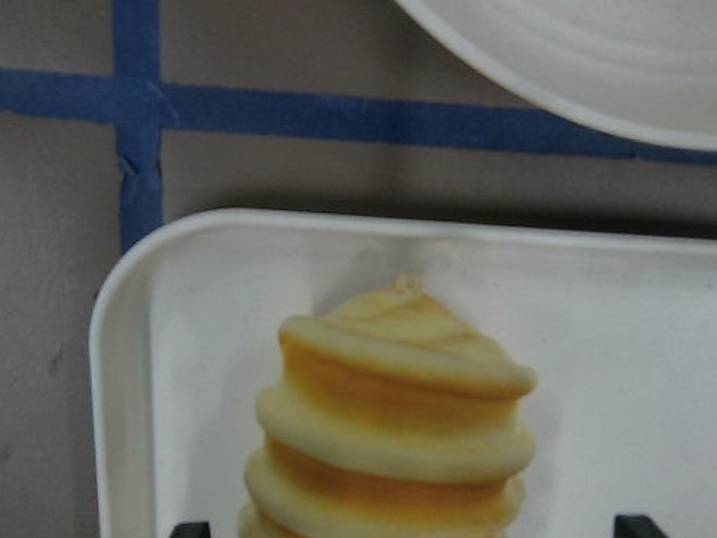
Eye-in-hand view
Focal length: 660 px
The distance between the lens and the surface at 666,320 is 6.6 inches.
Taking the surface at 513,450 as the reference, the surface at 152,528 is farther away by 1.5 inches.
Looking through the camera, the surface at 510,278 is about 6.4 inches away.
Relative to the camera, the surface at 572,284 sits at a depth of 6.5 inches.
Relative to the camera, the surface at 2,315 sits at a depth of 6.3 inches.
